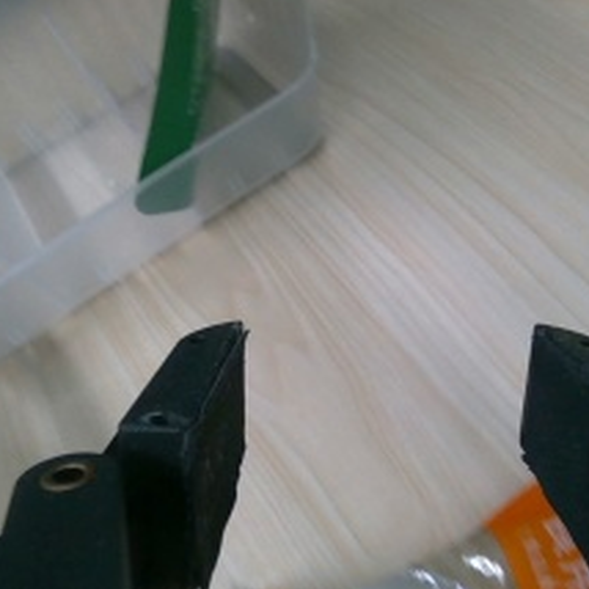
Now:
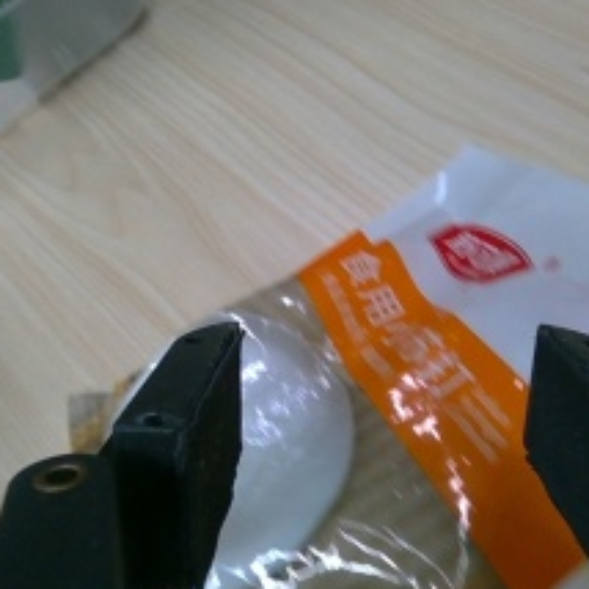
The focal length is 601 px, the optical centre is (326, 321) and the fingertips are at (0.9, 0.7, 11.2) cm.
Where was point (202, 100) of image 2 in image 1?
[376, 255]
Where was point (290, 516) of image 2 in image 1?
out of view
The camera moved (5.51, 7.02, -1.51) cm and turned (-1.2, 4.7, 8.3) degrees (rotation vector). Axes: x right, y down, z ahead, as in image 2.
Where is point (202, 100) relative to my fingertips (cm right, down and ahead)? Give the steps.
Match in image 1: (376, 255)
Lens distortion: small
Corrected for the turn = (376, 255) rotated by (1.2, -4.7, -8.3) degrees = (316, 239)
Parallax in y = 239 - 100 = 139 px
Pixels from centre = 239 - 321 = -82 px
Depth = (focal length × move down - pixels from centre × move ahead) / parallax = (601 × 7.02 - (-82) × (-1.51)) / 139 = (4219.02 - 123.82) / 139 = 4095.2 / 139 = 29.5 cm
Right of the camera = (x - centre x) × depth / focal length = (202 - 326) × 29.5 / 601 = -6.1 cm
Down from the camera = (y - centre y) × depth / focal length = (100 - 321) × 29.5 / 601 = -10.8 cm
From the fingertips = (right, down, depth) - fingertips = (-6.1, -10.8, 29.5) - (0.9, 0.7, 11.2) = (-7.0, -11.5, 18.3) cm
Between the fingers? no
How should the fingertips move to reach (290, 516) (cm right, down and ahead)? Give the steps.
Match in image 1: out of view, so can't triangulate
Depth by eye ≈ 15.6 cm
Right of the camera = (x - centre x) × depth / focal length = (290 - 326) × 15.6 / 601 = -0.9 cm
Down from the camera = (y - centre y) × depth / focal length = (516 - 321) × 15.6 / 601 = 5.1 cm
From the fingertips = (right, down, depth) - fingertips = (-0.9, 5.1, 15.6) - (0.9, 0.7, 11.2) = (-1.8, 4.4, 4.4) cm
Between the fingers? no
